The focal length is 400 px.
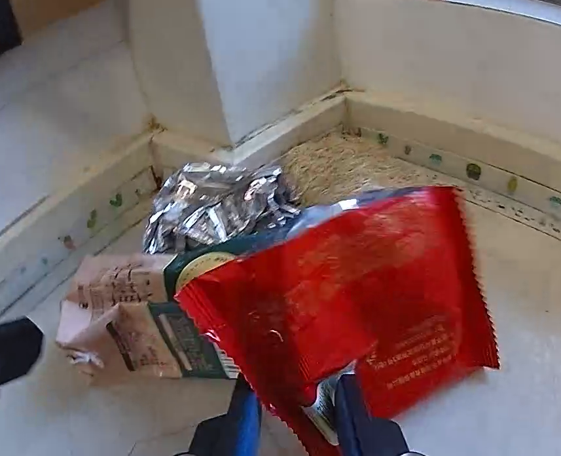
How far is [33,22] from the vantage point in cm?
18.6

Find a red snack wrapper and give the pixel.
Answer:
(343,293)

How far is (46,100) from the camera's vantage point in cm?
21.1

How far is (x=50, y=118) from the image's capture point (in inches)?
8.57

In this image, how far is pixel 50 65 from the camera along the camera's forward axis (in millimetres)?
205

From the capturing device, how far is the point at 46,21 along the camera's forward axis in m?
0.191

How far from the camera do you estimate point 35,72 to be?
0.198m

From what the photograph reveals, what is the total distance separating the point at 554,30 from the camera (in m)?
0.149
